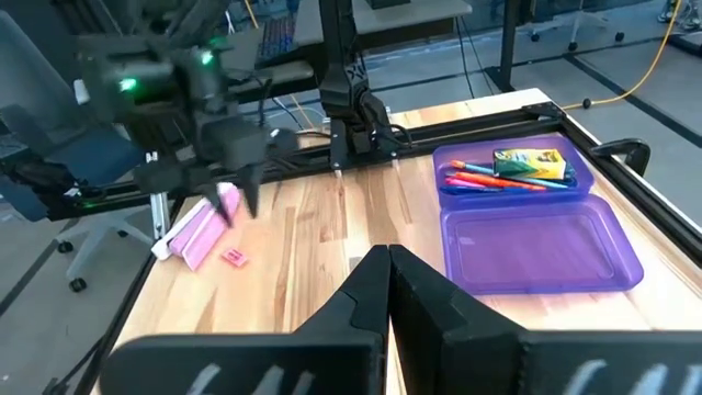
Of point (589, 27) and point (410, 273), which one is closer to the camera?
point (410, 273)

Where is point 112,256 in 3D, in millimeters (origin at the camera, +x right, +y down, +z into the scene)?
(-1281, 308, 1834)

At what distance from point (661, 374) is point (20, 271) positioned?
260.2cm

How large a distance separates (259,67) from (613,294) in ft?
3.14

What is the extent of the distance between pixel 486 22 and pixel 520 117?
10.207 feet

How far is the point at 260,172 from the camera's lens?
42.3 centimetres

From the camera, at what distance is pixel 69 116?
1748mm

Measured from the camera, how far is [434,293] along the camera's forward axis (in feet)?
0.24

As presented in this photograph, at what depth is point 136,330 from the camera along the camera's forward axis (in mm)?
468

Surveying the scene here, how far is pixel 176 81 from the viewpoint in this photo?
323 millimetres

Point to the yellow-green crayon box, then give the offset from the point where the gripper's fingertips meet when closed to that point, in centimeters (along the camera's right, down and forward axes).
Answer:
[531,162], offset (25.5, -7.1, 43.4)

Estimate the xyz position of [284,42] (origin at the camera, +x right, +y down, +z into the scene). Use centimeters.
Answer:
(-22.3, -47.0, 107.3)

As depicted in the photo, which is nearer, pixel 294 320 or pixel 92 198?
pixel 294 320

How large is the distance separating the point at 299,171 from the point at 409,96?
2.22m

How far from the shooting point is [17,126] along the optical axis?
157.4cm

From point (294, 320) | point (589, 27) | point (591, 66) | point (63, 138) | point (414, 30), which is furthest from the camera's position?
point (589, 27)

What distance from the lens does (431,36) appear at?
3.013 feet

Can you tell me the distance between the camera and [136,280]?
0.54m
